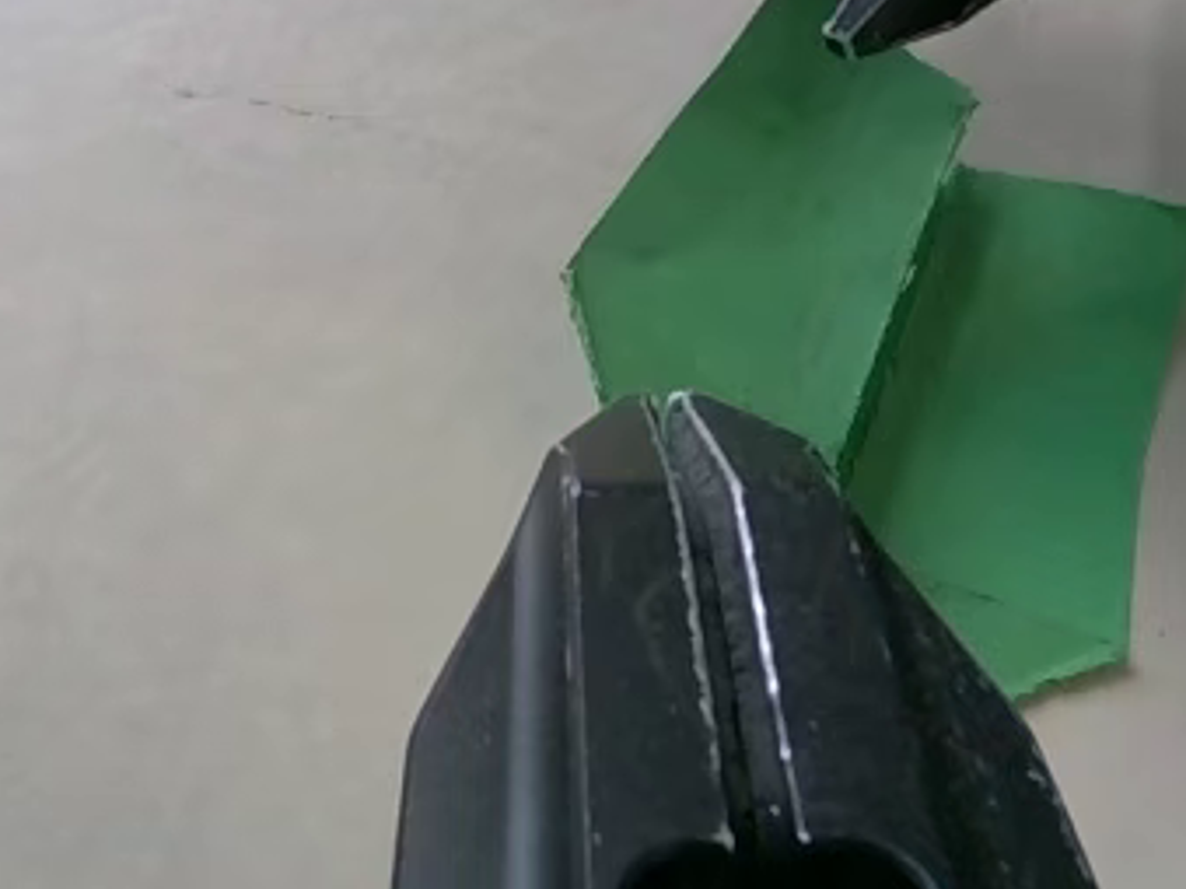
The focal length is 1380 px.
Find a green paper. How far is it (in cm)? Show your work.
Pixel: (739, 278)
Edges: (647, 157), (919, 249)
Size in pixels = √((919 − 647)² + (249 − 157)²) = 287 px
Physical size ≈ 4.0 cm
Distance = focal length × physical size / size in pixels = 1380 × 4.0 / 287 = 19.2 cm
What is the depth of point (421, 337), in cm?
18.5
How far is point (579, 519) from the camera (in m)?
0.07
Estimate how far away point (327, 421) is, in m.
0.18
